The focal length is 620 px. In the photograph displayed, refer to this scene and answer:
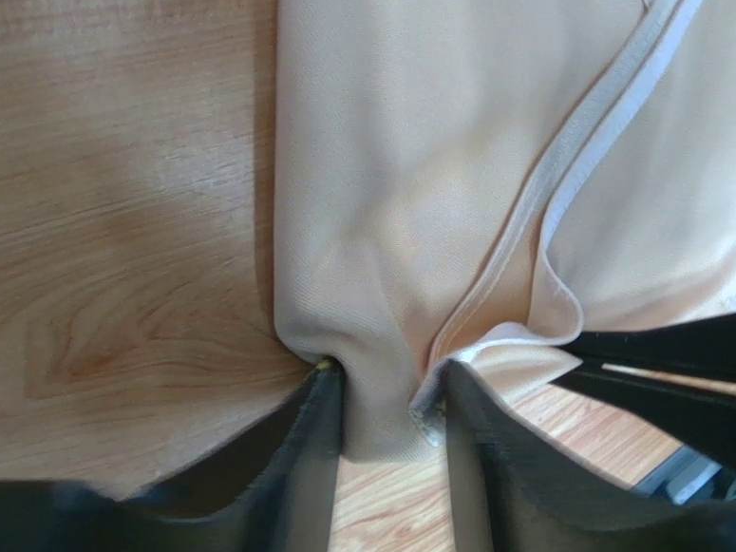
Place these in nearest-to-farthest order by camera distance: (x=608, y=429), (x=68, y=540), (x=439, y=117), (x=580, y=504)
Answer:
(x=68, y=540)
(x=580, y=504)
(x=439, y=117)
(x=608, y=429)

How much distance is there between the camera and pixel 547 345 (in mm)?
174

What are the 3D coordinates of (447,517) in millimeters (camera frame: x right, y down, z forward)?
(27, 82, 205)

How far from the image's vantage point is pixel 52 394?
4.54 inches

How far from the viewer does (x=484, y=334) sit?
17.4 cm

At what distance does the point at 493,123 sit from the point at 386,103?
0.035 metres

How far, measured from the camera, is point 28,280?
10.7cm

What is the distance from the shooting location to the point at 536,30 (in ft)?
0.510

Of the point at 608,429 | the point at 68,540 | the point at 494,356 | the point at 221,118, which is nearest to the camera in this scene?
the point at 68,540

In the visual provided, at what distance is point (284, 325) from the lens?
13.8cm

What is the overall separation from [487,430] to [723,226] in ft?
0.654

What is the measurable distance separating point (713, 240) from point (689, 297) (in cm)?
2.5

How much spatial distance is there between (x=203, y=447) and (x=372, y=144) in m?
0.077

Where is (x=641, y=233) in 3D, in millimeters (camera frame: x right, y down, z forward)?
(96, -15, 212)

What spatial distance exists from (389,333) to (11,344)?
0.262ft

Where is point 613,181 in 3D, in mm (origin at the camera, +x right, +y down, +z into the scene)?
(78, -30, 193)

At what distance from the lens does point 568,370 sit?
17.0 cm

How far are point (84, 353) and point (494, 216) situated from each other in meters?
0.105

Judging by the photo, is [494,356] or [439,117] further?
[494,356]

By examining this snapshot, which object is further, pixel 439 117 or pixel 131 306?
pixel 439 117

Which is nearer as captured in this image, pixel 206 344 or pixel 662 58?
pixel 206 344

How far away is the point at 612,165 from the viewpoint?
0.190m

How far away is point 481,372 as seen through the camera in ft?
0.556
